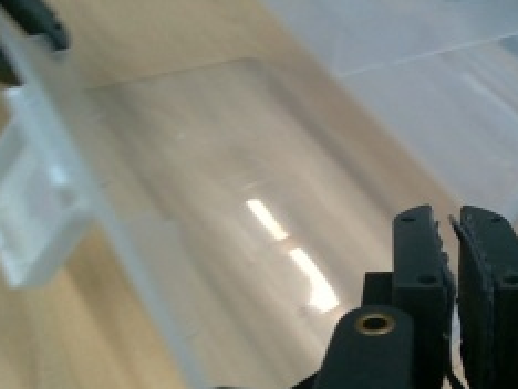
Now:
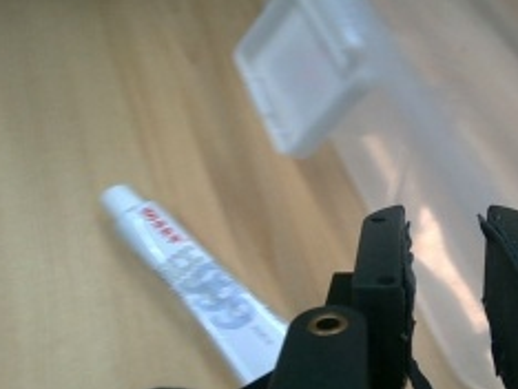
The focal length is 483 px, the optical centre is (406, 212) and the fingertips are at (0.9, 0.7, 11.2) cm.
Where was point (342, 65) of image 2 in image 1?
[57, 200]
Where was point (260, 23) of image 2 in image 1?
out of view
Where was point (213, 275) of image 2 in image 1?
out of view
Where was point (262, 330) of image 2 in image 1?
out of view
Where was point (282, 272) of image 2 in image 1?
out of view
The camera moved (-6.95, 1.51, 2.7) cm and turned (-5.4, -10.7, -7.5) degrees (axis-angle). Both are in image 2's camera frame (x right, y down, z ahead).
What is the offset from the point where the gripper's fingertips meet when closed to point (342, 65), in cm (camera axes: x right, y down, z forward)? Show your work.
Same point in image 1: (57, 200)
Lens distortion: small
With the camera's turn undone = (57, 200) rotated by (5.4, 10.7, 7.5) degrees = (183, 122)
Disparity in x = 183 - 342 = -159 px
Pixels from centre = 183 - 406 = -223 px
Depth = (focal length · move right - pixels from centre · move ahead) / disparity = (483 · (-6.95) - (-223) · 2.7) / (-159) = (-3356.85 - (-602.1)) / (-159) = -2754.75 / (-159) = 17.3 cm
Right of the camera = (x - centre x) · depth / focal length = (342 - 406) · 17.3 / 483 = -2.3 cm
Down from the camera = (y - centre y) · depth / focal length = (65 - 212) · 17.3 / 483 = -5.3 cm
From the fingertips = (right, down, depth) - fingertips = (-2.3, -5.3, 17.3) - (0.9, 0.7, 11.2) = (-3.2, -6.0, 6.1) cm
Between the fingers? no
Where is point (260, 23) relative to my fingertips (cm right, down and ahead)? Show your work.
Same point in image 1: out of view, so can't triangulate
Depth by eye ≈ 21.1 cm
Right of the camera = (x - centre x) · depth / focal length = (260 - 406) · 21.1 / 483 = -6.4 cm
Down from the camera = (y - centre y) · depth / focal length = (23 - 212) · 21.1 / 483 = -8.3 cm
From the fingertips = (right, down, depth) - fingertips = (-6.4, -8.3, 21.1) - (0.9, 0.7, 11.2) = (-7.3, -9.0, 9.9) cm
Between the fingers? no
